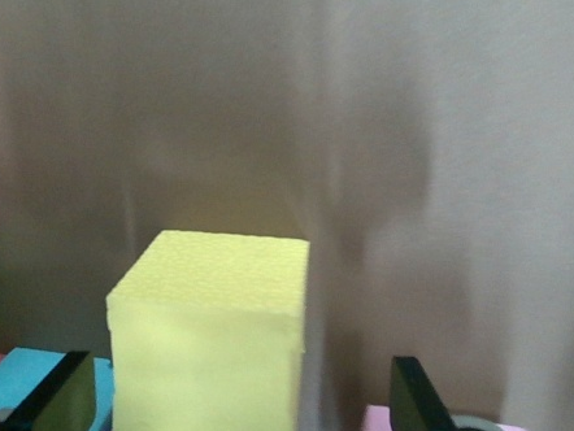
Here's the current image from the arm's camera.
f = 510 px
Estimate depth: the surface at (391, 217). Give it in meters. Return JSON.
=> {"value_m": 0.193}
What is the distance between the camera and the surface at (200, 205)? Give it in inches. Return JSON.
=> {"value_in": 7.8}
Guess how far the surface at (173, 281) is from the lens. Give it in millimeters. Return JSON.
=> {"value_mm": 158}
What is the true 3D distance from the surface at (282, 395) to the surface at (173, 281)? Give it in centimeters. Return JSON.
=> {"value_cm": 4.8}
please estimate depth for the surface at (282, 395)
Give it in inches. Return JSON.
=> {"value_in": 6.0}
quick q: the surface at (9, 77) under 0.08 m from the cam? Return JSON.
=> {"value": false}
